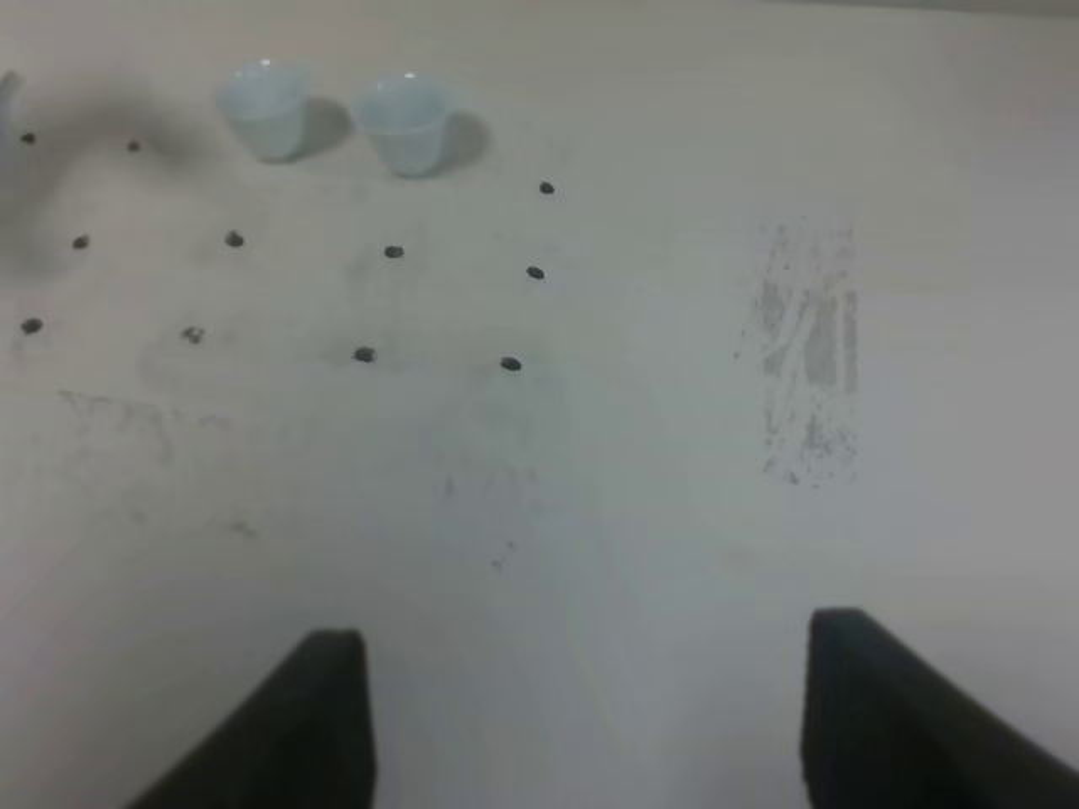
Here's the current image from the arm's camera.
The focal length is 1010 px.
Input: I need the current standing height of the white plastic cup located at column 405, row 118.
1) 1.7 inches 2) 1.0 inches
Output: 1
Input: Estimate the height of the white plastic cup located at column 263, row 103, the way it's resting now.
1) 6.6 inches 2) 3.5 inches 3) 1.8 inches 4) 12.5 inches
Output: 3
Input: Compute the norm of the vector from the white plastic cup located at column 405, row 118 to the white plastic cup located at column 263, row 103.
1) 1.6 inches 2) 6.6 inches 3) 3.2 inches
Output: 3
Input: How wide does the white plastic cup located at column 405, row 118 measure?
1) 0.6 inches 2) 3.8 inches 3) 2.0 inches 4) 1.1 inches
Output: 3
